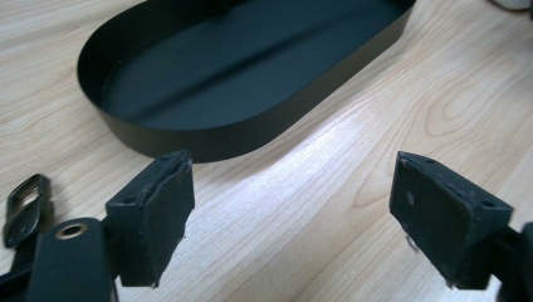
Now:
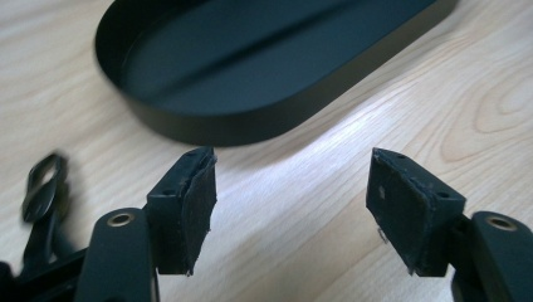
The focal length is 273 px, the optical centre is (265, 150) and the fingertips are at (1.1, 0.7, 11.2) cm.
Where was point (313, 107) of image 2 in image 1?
[289, 120]
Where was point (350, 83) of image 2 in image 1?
[319, 98]
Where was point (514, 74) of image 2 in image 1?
[453, 87]
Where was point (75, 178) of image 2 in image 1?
[58, 198]
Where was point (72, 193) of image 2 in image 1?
[56, 212]
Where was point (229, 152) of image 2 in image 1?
[213, 165]
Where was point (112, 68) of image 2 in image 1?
[93, 91]
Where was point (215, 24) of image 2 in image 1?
[192, 50]
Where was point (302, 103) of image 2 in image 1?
[279, 117]
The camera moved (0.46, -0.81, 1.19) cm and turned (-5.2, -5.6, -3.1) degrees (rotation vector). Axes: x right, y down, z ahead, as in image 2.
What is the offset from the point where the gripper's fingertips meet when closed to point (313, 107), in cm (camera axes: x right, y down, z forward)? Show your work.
Match in image 1: (289, 120)
Lens distortion: small
Without the rotation = (289, 120) rotated by (5.2, 5.6, 3.1) degrees = (319, 96)
Parallax in y = 96 - 107 = -11 px
Pixels from centre = 96 - 150 = -54 px
Depth = (focal length * move down - pixels from centre * move ahead) / parallax = (273 * (-0.81) - (-54) * 1.19) / (-11) = (-221.13 - (-64.26)) / (-11) = -156.87 / (-11) = 14.3 cm
Right of the camera = (x - centre x) * depth / focal length = (313 - 265) * 14.3 / 273 = 2.5 cm
Down from the camera = (y - centre y) * depth / focal length = (107 - 150) * 14.3 / 273 = -2.3 cm
Offset = (right, down, depth) - fingertips = (2.5, -2.3, 14.3) - (1.1, 0.7, 11.2) = (1.4, -3.0, 3.1) cm
If I closed now, would that point be between the fingertips? no
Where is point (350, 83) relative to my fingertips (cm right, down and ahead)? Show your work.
Match in image 1: (319, 98)
Lens distortion: small
Without the rotation = (319, 98) rotated by (5.2, 5.6, 3.1) degrees = (352, 74)
Parallax in y = 74 - 83 = -9 px, too small to triangulate
Depth ~ 16.4 cm
Right of the camera = (x - centre x) * depth / focal length = (350 - 265) * 16.4 / 273 = 5.1 cm
Down from the camera = (y - centre y) * depth / focal length = (83 - 150) * 16.4 / 273 = -4.0 cm
Offset = (right, down, depth) - fingertips = (5.1, -4.0, 16.4) - (1.1, 0.7, 11.2) = (4.0, -4.7, 5.2) cm
If I closed now, would that point be between the fingertips? no
